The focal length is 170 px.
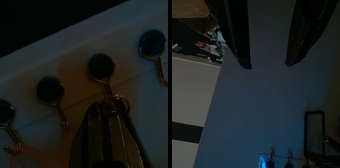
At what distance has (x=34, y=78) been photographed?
12.0 cm

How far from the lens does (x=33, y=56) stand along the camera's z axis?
0.119 metres

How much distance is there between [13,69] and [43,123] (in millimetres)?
43

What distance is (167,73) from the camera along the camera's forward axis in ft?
0.386

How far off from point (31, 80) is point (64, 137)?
0.047 metres

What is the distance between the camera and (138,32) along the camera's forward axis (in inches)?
4.66

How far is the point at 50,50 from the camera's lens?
0.386ft

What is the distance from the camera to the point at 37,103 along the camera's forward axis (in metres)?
0.118

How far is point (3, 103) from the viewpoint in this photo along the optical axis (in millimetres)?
115

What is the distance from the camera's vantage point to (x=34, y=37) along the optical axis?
12.0cm

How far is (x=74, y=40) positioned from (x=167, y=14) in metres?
0.066

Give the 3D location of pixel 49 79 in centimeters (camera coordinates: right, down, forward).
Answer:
(-2.3, -0.3, 12.0)

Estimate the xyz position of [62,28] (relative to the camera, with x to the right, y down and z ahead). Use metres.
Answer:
(-0.014, -0.038, 0.119)

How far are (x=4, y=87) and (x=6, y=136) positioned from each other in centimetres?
3.4

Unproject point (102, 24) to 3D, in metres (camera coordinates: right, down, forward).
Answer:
(0.013, -0.041, 0.118)

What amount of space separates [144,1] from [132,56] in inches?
1.48

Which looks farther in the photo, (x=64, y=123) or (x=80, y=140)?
(x=64, y=123)

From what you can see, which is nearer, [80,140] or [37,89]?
[80,140]

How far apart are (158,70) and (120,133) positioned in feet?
0.210

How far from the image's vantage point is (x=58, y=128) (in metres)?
0.122
